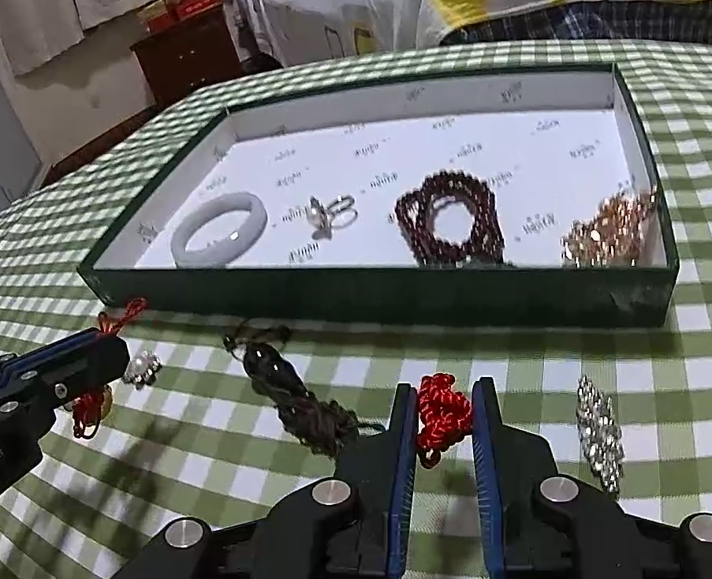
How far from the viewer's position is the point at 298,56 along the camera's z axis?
129.3cm

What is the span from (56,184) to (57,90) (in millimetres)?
2201

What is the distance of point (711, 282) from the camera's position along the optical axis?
174 mm

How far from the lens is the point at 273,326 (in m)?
0.239

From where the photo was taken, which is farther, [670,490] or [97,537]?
[97,537]

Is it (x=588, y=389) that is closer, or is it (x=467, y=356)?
(x=588, y=389)

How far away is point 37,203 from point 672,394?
0.671 metres

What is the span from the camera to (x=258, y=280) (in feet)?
0.719

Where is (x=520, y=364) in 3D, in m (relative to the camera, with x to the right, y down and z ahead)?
(0.064, 0.030, 0.180)

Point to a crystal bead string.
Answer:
(599, 433)

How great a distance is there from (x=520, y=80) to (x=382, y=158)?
4.56 inches

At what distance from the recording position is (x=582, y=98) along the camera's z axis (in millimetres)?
298

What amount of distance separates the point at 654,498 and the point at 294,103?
1.230ft

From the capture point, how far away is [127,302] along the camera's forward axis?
286 millimetres

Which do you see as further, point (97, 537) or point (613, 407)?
point (97, 537)

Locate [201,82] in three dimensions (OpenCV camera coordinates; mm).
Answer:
(-772, -962, 2079)

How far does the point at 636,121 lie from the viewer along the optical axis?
8.58 inches

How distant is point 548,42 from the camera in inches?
18.60
